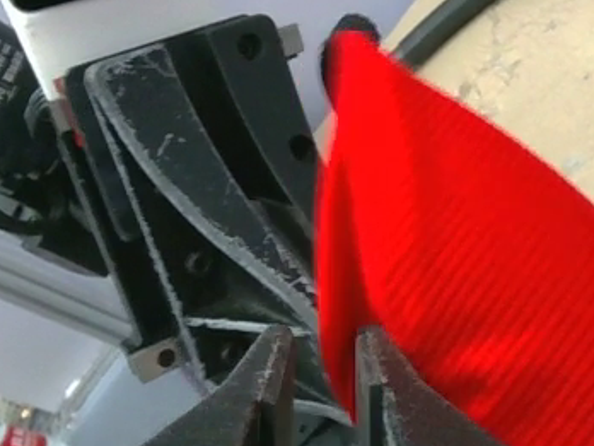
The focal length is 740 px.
The distance between the lens and pixel (x=253, y=164) is 207 millimeters.
Going straight from pixel (x=239, y=156) to pixel (x=70, y=41) covers 57 millimeters.
Between pixel (x=340, y=226) and pixel (x=238, y=286), the one more in the foreground is pixel (x=340, y=226).
